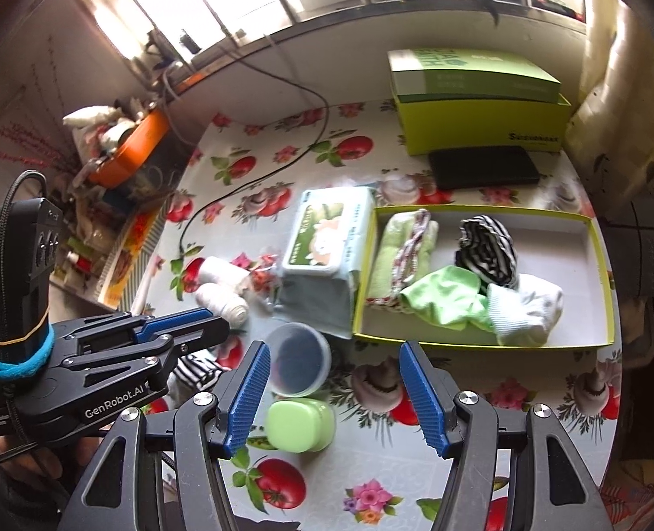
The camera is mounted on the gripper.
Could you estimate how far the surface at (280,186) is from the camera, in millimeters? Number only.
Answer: 443
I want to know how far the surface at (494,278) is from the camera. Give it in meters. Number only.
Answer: 0.227
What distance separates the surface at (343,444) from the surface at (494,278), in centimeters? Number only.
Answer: 22.8
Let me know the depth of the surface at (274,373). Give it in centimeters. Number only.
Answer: 23.0
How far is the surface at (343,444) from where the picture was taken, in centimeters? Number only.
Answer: 22.7
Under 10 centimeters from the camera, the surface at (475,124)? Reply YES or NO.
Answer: NO
